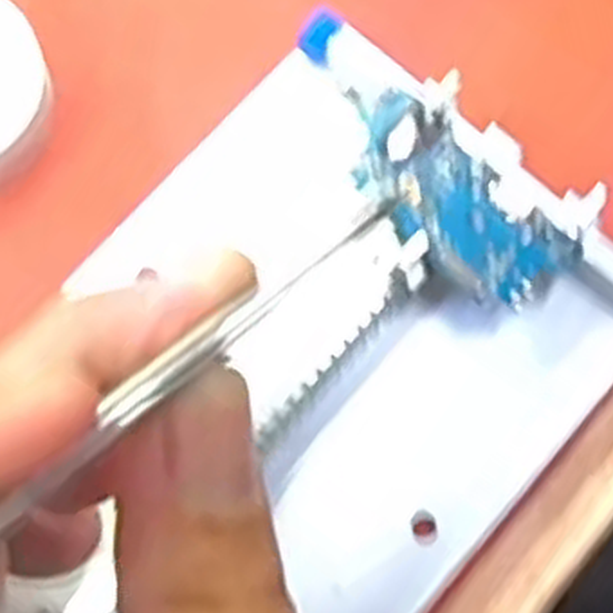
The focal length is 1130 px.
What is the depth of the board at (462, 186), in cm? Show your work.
Endpoints: (349, 90), (547, 286)
Real size: about 4.7 cm
Apparent size = sqrt((547 - 349)^2 + (286 - 90)^2) = 279 px
Distance = focal length * real size / apparent size = 1130 * 4.7 / 279 = 19.0 cm
